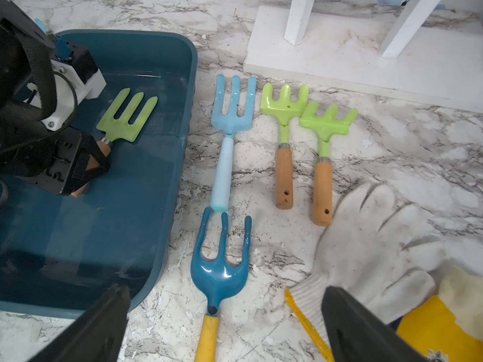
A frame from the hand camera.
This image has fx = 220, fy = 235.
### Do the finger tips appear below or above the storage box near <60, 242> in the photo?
below

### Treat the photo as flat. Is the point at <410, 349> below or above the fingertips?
below

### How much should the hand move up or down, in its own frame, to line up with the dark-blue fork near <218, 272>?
0.121 meters down

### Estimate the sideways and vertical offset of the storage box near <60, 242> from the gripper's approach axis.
0.210 meters to the left; 0.107 meters down

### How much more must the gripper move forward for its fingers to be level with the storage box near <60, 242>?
approximately 0.153 meters

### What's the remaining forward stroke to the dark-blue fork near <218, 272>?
approximately 0.123 meters

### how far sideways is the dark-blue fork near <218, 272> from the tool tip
0.003 meters to the left

